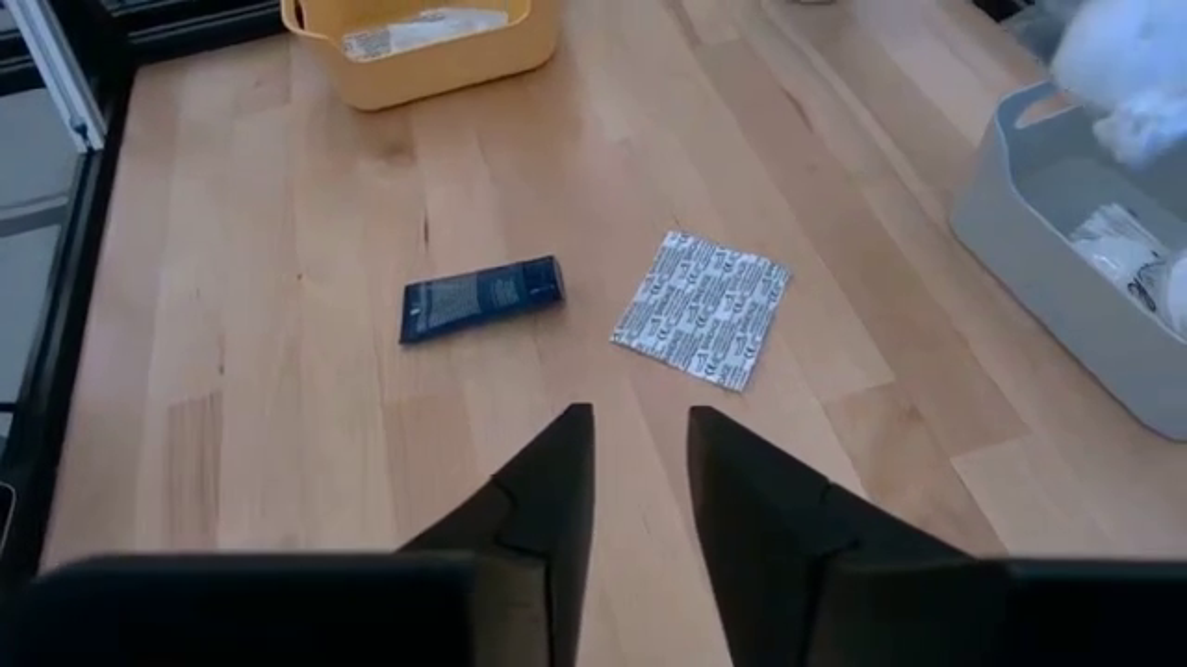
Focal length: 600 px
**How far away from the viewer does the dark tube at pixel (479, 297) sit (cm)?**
35.9

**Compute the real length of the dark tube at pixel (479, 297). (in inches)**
4.0

